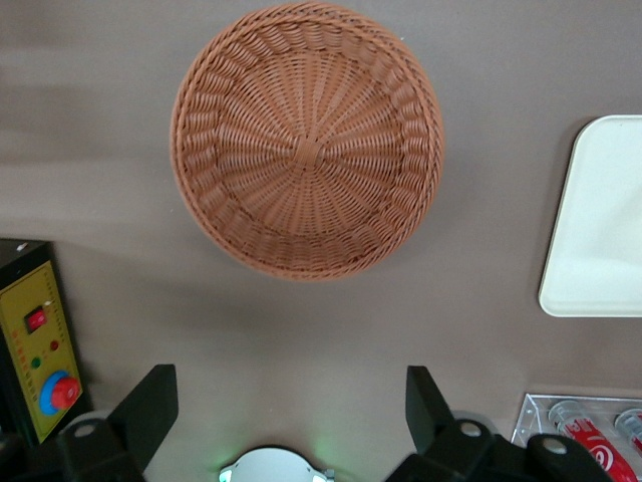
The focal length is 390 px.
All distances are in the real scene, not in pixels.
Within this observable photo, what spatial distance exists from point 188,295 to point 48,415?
24.1 cm

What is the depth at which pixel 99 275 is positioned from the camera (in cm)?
54.3

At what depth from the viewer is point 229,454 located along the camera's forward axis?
67.4 centimetres

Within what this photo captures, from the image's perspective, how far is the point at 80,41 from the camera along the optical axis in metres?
0.428

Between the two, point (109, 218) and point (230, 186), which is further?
point (109, 218)

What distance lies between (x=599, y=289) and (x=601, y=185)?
0.490 feet

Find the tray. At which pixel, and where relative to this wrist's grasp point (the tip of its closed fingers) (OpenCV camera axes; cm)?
(602, 231), offset (36.9, -7.1, 33.1)

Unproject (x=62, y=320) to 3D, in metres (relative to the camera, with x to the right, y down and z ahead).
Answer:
(-0.369, 0.105, 0.547)

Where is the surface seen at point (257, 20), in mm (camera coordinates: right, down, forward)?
(-63, -213, 366)

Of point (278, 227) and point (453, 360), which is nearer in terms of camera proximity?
point (278, 227)

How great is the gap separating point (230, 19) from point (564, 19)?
0.353m

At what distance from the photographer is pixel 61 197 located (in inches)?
19.65

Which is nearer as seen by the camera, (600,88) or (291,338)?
(600,88)

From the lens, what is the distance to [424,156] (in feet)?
1.367

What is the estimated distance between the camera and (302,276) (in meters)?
0.470

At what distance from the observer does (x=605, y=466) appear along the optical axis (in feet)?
1.665

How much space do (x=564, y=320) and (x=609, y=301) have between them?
0.205 ft

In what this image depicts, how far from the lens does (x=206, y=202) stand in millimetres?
452

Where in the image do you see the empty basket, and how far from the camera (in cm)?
(307, 141), 44.8 cm
